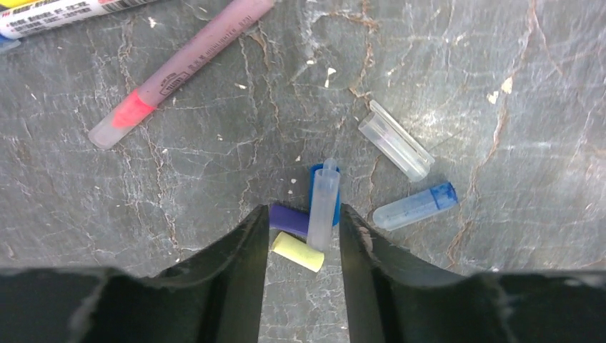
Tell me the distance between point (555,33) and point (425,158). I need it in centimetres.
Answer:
7.1 centimetres.
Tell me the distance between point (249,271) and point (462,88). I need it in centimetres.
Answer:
12.0 centimetres.
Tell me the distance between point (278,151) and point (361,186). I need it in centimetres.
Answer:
4.8 centimetres.
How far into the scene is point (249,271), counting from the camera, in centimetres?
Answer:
9.1 centimetres.
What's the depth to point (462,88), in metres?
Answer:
0.139 metres.
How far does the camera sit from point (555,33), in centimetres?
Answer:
12.6 centimetres.
